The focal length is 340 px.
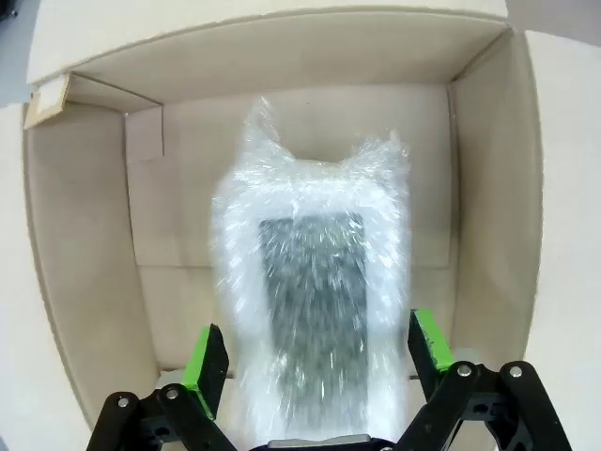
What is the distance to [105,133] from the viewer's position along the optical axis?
0.706 ft

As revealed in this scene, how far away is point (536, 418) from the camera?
6.5cm

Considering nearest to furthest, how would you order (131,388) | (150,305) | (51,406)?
(51,406)
(131,388)
(150,305)

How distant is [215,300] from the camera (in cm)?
25.2

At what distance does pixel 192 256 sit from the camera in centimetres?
24.7

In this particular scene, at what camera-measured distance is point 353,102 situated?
213 millimetres

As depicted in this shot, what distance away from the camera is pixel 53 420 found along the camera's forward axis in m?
0.171

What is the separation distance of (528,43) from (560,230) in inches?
3.05

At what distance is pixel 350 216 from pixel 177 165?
0.170 metres

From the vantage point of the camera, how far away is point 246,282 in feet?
0.376

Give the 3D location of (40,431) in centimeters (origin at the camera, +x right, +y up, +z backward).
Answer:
(-20.1, -15.8, -17.1)

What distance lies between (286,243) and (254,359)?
1.80 inches

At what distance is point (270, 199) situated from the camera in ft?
0.367

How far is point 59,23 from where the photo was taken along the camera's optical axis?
0.405ft

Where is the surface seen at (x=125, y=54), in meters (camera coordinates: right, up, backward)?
(-0.082, 0.082, -0.131)

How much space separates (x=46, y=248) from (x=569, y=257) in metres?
0.270

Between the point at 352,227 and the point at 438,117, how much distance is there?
0.461ft

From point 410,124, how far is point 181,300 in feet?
0.706

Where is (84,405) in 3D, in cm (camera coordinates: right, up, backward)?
(-14.5, -12.0, -17.5)

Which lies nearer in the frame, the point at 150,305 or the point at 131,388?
the point at 131,388

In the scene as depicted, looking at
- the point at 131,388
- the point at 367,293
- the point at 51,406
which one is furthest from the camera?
the point at 131,388

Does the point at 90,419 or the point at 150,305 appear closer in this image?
the point at 90,419

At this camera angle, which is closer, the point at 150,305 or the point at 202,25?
the point at 202,25
